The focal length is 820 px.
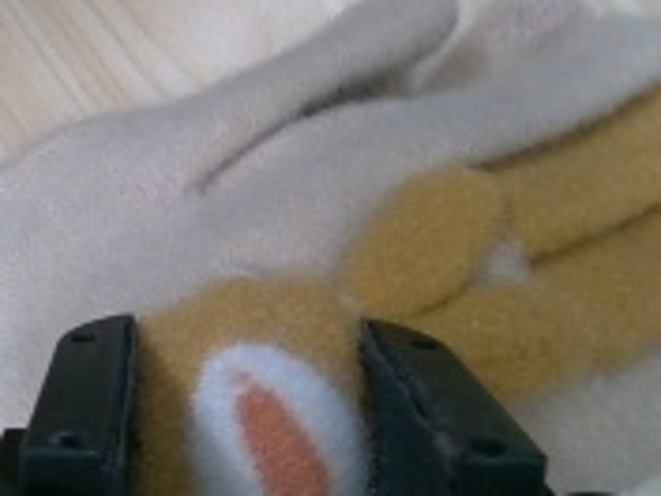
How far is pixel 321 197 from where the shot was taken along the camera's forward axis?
0.10 metres

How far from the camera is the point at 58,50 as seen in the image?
0.17 meters

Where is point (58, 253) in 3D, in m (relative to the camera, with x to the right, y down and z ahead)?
(-0.037, 0.001, 0.108)

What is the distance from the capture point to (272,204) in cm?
10.3

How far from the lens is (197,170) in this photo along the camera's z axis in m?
0.11

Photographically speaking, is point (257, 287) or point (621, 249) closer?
point (257, 287)

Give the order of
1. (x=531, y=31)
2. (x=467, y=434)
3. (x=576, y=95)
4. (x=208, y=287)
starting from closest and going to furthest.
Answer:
(x=467, y=434) < (x=208, y=287) < (x=576, y=95) < (x=531, y=31)

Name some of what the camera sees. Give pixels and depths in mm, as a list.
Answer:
- cream fleece glove [122,227]: 108 mm

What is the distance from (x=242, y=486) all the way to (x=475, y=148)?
0.05 meters

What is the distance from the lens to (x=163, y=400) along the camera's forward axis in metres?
0.09

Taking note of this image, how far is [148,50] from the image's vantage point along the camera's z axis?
0.578 ft

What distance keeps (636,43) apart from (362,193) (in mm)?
57

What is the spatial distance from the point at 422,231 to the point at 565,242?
22mm

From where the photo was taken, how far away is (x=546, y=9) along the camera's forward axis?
6.77 inches

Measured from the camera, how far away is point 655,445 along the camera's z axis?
0.12 m

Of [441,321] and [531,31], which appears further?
[531,31]

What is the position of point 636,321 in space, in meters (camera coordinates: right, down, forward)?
(0.037, 0.009, 0.109)
